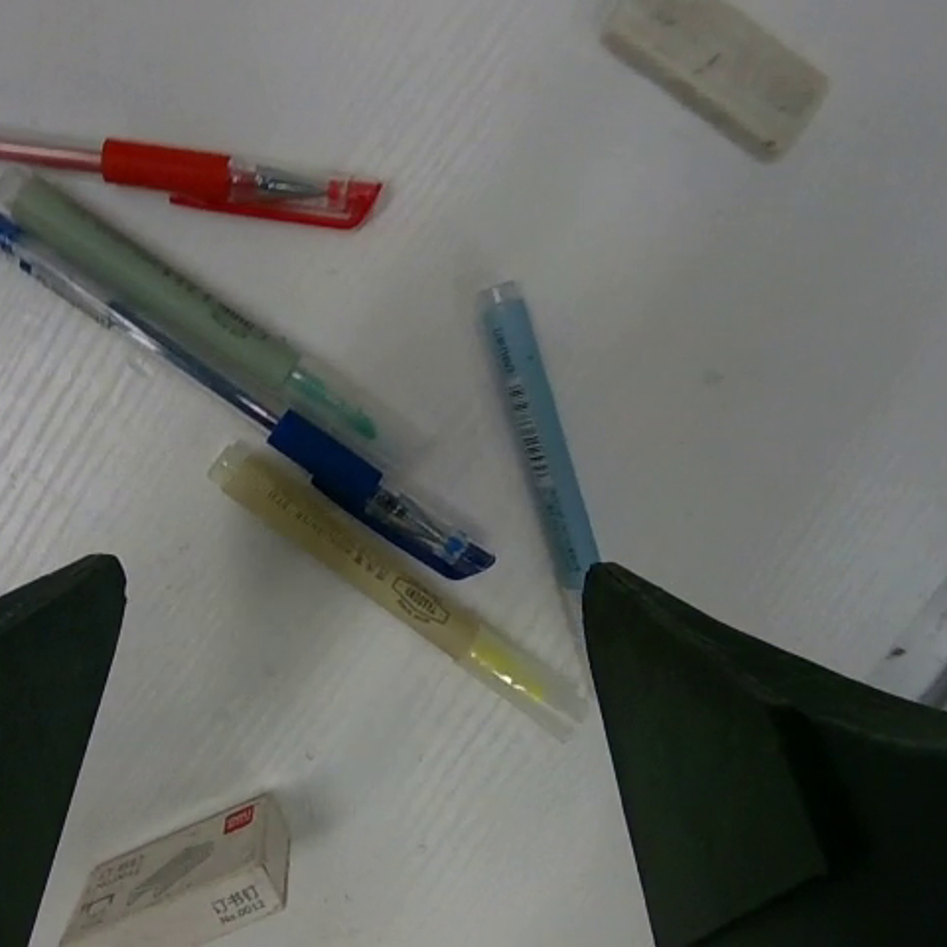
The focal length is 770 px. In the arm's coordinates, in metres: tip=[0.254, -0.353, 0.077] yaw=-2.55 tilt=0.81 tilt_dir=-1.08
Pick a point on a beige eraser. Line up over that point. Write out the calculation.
Beige eraser: pixel (715, 73)
Spot straight below the gripper: (336, 535)
Offset right in the image ~ 0.091 m
Offset up in the image ~ 0.114 m
Image right, in the arm's axes = (cos(yaw), sin(yaw)) = (cos(-2.55), sin(-2.55)) = (-0.830, -0.558)
Image up, in the arm's axes = (-sin(yaw), cos(yaw)) = (0.558, -0.830)
Move = offset right * image right + offset up * image up = 0.091 * (-0.830, -0.558) + 0.114 * (0.558, -0.830) = (-0.012, -0.145) m
Target = tip + move = (0.254, -0.353) + (-0.012, -0.145) = (0.242, -0.498) m
Length of the move = sqrt((-0.012)**2 + (-0.145)**2) = 0.145 m
Lined up to begin with (within 0.02 m)? 0.145 >= 0.02, so no
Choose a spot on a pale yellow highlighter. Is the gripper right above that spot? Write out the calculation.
Pale yellow highlighter: pixel (395, 592)
Spot straight below the gripper: (336, 535)
Offset right in the image ~ 0.015 m
Offset up in the image ~ -0.015 m
Image right, in the arm's axes = (cos(yaw), sin(yaw)) = (cos(-2.55), sin(-2.55)) = (-0.830, -0.558)
Image up, in the arm's axes = (-sin(yaw), cos(yaw)) = (0.558, -0.830)
Move = offset right * image right + offset up * image up = 0.015 * (-0.830, -0.558) + (-0.015) * (0.558, -0.830) = (-0.021, 0.004) m
Target = tip + move = (0.254, -0.353) + (-0.021, 0.004) = (0.233, -0.349) m
Length of the move = sqrt((-0.021)**2 + 0.004**2) = 0.021 m
Lined up (within 0.02 m)? 0.021 >= 0.02, so no
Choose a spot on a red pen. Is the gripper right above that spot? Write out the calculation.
Red pen: pixel (89, 158)
Spot straight below the gripper: (336, 535)
Offset right in the image ~ -0.059 m
Offset up in the image ~ 0.093 m
Image right, in the arm's axes = (cos(yaw), sin(yaw)) = (cos(-2.55), sin(-2.55)) = (-0.830, -0.558)
Image up, in the arm's axes = (-sin(yaw), cos(yaw)) = (0.558, -0.830)
Move = offset right * image right + offset up * image up = -0.059 * (-0.830, -0.558) + 0.093 * (0.558, -0.830) = (0.101, -0.044) m
Target = tip + move = (0.254, -0.353) + (0.101, -0.044) = (0.355, -0.397) m
Length of the move = sqrt(0.101**2 + (-0.044)**2) = 0.110 m
Lined up (within 0.02 m)? 0.110 >= 0.02, so no
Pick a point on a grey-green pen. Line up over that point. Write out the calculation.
Grey-green pen: pixel (178, 306)
Spot straight below the gripper: (336, 535)
Offset right in the image ~ -0.039 m
Offset up in the image ~ 0.057 m
Image right, in the arm's axes = (cos(yaw), sin(yaw)) = (cos(-2.55), sin(-2.55)) = (-0.830, -0.558)
Image up, in the arm's axes = (-sin(yaw), cos(yaw)) = (0.558, -0.830)
Move = offset right * image right + offset up * image up = -0.039 * (-0.830, -0.558) + 0.057 * (0.558, -0.830) = (0.064, -0.026) m
Target = tip + move = (0.254, -0.353) + (0.064, -0.026) = (0.318, -0.379) m
Length of the move = sqrt(0.064**2 + (-0.026)**2) = 0.069 m
Lined up to begin with (within 0.02 m)? 0.069 >= 0.02, so no
